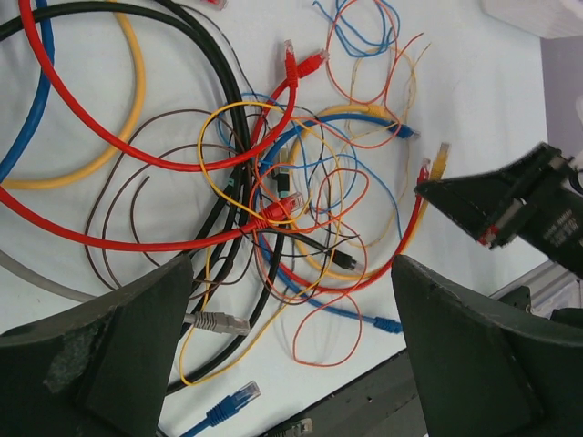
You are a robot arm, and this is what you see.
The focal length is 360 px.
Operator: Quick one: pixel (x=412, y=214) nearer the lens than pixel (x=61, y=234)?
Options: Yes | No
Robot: No
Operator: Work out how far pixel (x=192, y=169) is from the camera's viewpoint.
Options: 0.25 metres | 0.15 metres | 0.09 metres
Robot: 0.25 metres
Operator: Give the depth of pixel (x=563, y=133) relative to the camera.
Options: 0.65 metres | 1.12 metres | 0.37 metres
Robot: 0.65 metres
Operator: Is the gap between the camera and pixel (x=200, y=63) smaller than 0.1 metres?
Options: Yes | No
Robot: No
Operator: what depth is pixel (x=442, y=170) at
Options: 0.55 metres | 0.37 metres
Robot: 0.37 metres
